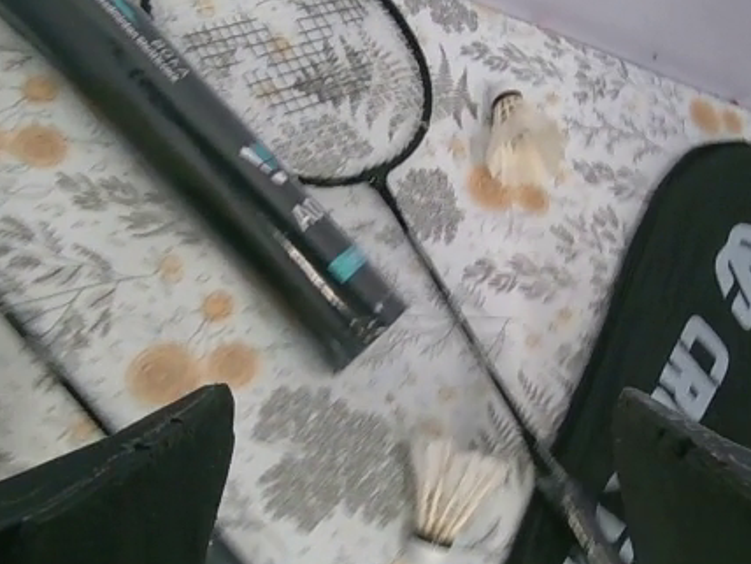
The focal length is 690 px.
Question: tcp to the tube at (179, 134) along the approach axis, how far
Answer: 10.0 inches

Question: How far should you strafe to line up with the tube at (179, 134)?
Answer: left by 5.6 inches

